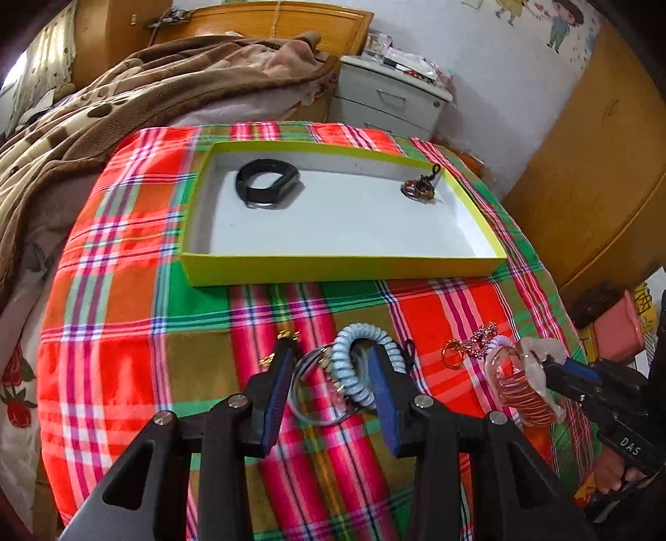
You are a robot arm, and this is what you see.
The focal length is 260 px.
what is distance of the point at (508, 171) to the camera
Use a full sentence. Answer: The image puts the point at (508, 171) at a depth of 42.1 inches.
As seen in the photo, which lies farther from the camera: the point at (177, 391) or the point at (337, 90)? Use a full sentence. Answer: Between the point at (177, 391) and the point at (337, 90), the greater distance from the camera belongs to the point at (337, 90).
the depth at the point at (237, 294)? Use a full sentence. Answer: The range from the camera to the point at (237, 294) is 6.5 inches.
Give the depth of the point at (190, 174) relative to the camera. Use a full sentence. Answer: The depth of the point at (190, 174) is 8.6 inches.
Has the point at (505, 303) got more than 5 inches of space between it and the camera? Answer: yes
